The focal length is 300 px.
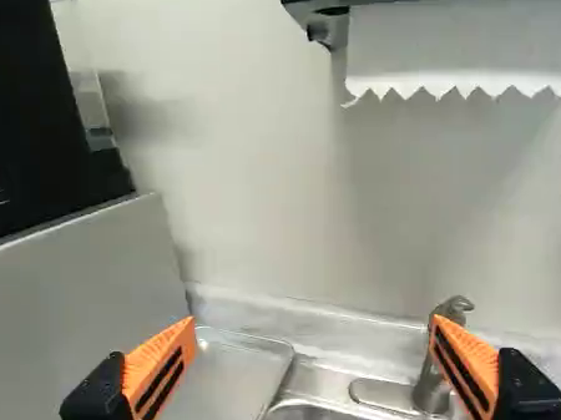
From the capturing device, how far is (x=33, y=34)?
0.35 m

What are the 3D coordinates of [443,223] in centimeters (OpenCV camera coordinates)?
(24.3, 2.0, 42.2)

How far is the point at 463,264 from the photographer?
425 millimetres

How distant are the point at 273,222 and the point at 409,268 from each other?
24.5cm

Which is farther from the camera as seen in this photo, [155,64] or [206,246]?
[206,246]

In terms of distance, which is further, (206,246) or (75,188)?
(206,246)

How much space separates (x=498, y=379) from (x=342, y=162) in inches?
14.94

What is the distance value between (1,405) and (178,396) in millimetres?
224

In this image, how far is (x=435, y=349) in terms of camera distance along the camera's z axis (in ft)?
0.50

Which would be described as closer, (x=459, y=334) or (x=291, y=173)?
(x=459, y=334)

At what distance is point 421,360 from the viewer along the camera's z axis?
46.4cm

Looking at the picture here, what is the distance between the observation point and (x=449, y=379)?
134 millimetres

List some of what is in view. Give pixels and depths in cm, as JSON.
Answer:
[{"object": "metal tray", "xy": [226, 411], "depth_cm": 42.6}]

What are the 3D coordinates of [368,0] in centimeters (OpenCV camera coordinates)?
(5.8, -13.4, 20.9)

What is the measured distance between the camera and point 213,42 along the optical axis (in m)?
0.47

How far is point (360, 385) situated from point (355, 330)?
0.09 meters

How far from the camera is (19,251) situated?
0.33 m

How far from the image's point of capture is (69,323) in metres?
0.36
